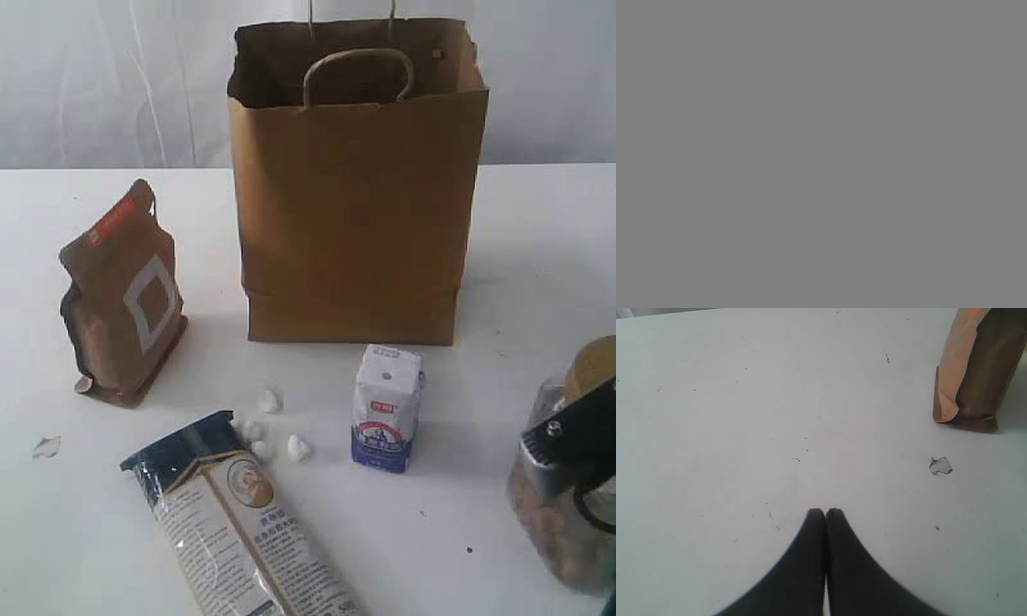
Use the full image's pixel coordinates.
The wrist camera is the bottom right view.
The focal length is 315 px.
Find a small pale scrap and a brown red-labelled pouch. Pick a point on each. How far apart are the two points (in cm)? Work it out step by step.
Small pale scrap: at (940, 465), depth: about 29.6 cm
Brown red-labelled pouch: at (976, 372), depth: about 28.8 cm
Difference in the image plane: about 8.9 cm
Depth difference = 29.6 - 28.8 = 0.8 cm
Straight-line distance = sqrt(difference in the image plane^2 + depth difference^2) = sqrt(8.9^2 + 0.8^2) = 8.9 cm
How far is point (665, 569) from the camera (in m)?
0.239
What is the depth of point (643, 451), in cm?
34.2
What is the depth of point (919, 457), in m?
0.305
